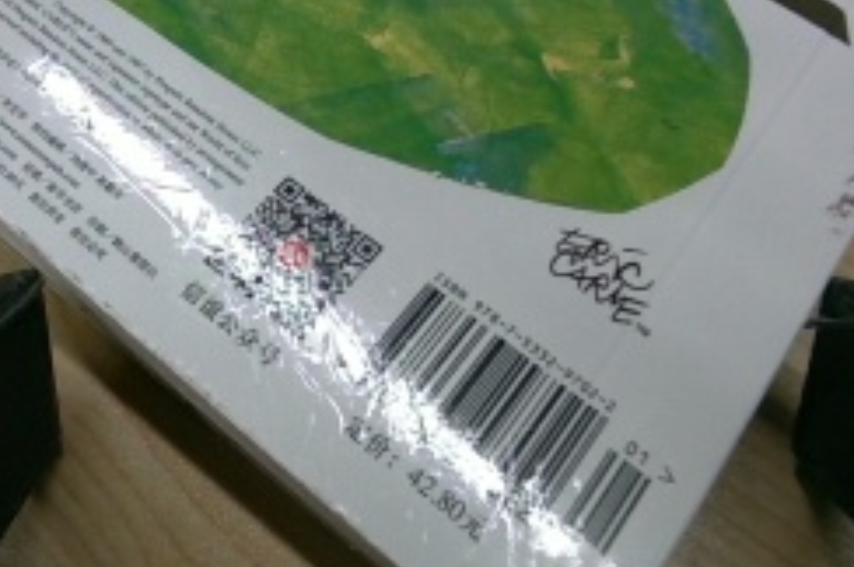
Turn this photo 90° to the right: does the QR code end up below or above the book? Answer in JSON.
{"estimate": "above"}
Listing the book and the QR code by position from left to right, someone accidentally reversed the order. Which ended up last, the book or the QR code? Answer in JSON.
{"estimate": "the QR code"}
